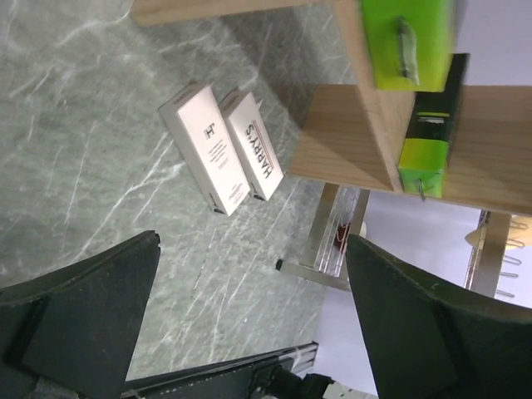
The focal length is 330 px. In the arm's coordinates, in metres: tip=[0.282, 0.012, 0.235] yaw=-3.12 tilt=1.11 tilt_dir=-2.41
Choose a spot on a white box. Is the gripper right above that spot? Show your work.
White box: pixel (193, 118)
Where the gripper would land: (34, 183)
Gap right in the picture ~ 0.151 m
Gap up in the picture ~ 0.053 m
Picture right, in the arm's axes = (cos(yaw), sin(yaw)) = (cos(-3.12), sin(-3.12)) = (-1.000, -0.022)
Picture up, in the arm's axes = (-sin(yaw), cos(yaw)) = (0.022, -1.000)
Move = gap right * picture right + gap up * picture up = 0.151 * (-1.000, -0.022) + 0.053 * (0.022, -1.000) = (-0.150, -0.056) m
Goal = tip + move = (0.282, 0.012) + (-0.150, -0.056) = (0.132, -0.044) m
Distance to move = sqrt((-0.150)**2 + (-0.056)**2) = 0.160 m
Lined up (within 0.02 m)? 0.160 >= 0.02, so no
